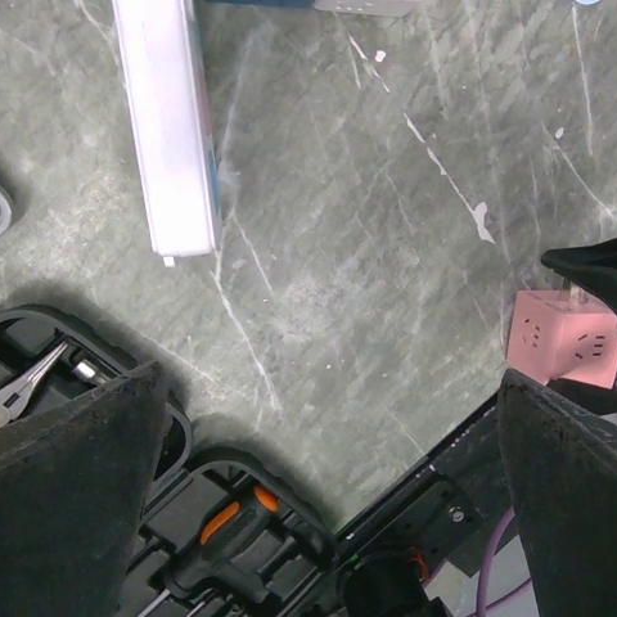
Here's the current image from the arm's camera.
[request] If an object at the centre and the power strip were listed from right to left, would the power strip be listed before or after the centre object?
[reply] After.
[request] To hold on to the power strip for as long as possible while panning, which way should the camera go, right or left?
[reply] Left.
